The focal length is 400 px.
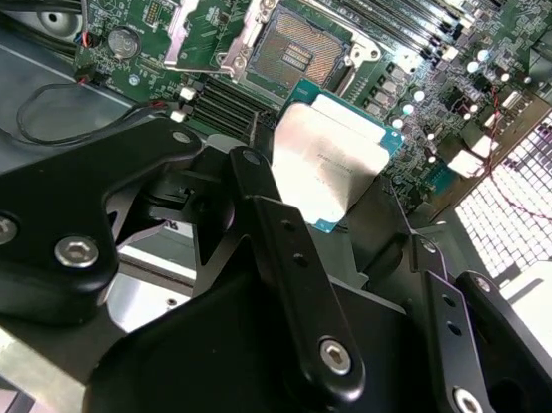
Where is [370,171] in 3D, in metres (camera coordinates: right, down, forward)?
(0.037, -0.014, 0.151)

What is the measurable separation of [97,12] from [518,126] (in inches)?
12.16

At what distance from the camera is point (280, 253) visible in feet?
0.259

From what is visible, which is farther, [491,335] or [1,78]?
[1,78]

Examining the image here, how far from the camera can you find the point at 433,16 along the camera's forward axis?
257 millimetres

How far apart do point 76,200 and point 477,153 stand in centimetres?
29.0

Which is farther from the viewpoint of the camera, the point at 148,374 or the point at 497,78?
the point at 497,78

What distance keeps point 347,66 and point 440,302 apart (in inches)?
8.94

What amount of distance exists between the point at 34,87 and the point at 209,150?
0.212m

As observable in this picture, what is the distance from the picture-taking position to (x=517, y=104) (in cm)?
27.9

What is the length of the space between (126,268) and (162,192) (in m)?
0.111

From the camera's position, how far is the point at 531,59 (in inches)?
10.80

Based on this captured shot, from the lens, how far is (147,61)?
285mm

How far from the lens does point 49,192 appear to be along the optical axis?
0.072m

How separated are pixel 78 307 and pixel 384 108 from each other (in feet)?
0.917

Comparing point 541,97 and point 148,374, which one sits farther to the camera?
point 541,97

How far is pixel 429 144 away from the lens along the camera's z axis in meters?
0.317

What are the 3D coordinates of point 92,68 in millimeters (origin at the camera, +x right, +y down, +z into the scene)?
(-134, -101, 285)

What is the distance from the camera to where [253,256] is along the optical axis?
0.284ft

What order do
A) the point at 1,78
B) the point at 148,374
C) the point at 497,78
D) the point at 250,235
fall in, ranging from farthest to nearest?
the point at 497,78
the point at 1,78
the point at 250,235
the point at 148,374

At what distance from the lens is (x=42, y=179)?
7.4cm

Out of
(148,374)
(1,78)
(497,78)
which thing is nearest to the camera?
(148,374)

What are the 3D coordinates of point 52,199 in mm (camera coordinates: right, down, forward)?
(-40, -1, 71)
